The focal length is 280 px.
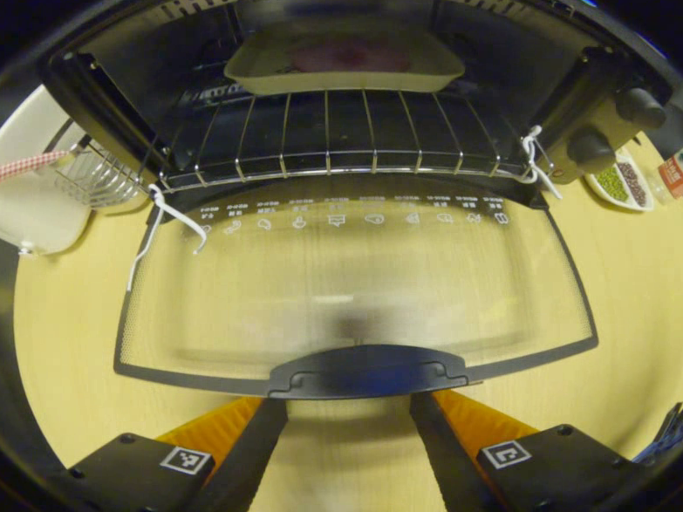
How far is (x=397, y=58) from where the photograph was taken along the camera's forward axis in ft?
0.533

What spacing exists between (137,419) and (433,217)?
0.291m

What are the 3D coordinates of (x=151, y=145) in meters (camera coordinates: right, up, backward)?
(-0.121, 0.082, -0.134)

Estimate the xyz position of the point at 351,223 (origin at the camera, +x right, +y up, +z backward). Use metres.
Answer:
(0.006, 0.025, -0.187)

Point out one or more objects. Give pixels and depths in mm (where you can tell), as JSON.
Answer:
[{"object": "white toaster", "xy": [25, 191]}, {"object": "oven knobs", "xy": [641, 110]}, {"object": "wire rack", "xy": [339, 143]}, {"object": "table", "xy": [645, 296]}, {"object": "divided snack tray", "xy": [618, 184]}, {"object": "oven door", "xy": [352, 283], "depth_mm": 173}]

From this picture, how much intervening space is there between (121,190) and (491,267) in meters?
0.288

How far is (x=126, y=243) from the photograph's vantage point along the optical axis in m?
0.186

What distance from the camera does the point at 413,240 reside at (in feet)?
0.600

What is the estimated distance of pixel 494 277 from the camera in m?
0.173

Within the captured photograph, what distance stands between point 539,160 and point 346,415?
0.230 meters

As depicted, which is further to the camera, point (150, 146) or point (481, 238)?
point (481, 238)

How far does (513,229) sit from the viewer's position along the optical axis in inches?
7.29

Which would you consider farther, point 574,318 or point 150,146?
point 574,318

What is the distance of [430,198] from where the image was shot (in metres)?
0.195

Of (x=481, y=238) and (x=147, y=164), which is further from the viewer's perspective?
(x=481, y=238)

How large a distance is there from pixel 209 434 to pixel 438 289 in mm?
158

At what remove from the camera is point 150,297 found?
6.67 inches

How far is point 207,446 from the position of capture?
0.075m
